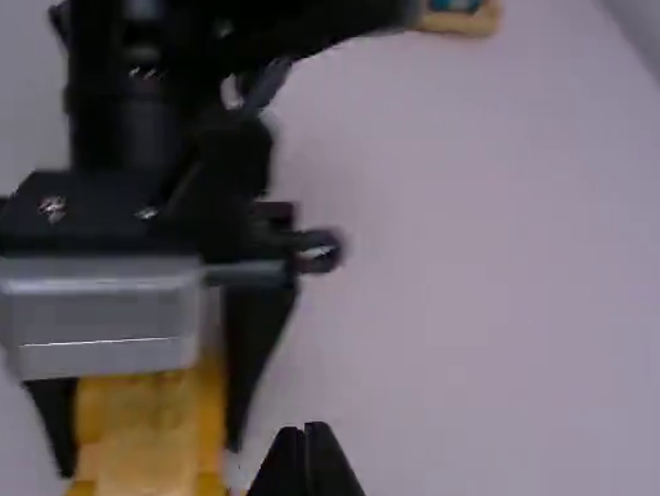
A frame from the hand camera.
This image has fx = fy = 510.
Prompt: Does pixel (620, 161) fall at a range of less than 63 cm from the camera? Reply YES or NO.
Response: YES

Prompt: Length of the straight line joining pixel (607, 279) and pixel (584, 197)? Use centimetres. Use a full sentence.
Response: Pixel (584, 197) lies at a distance from pixel (607, 279) of about 7.0 cm.

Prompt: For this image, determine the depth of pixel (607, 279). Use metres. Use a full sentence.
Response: The camera sees pixel (607, 279) at a depth of 0.329 m.

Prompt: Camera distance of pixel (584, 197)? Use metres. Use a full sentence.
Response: The distance from the camera to pixel (584, 197) is 0.370 m.

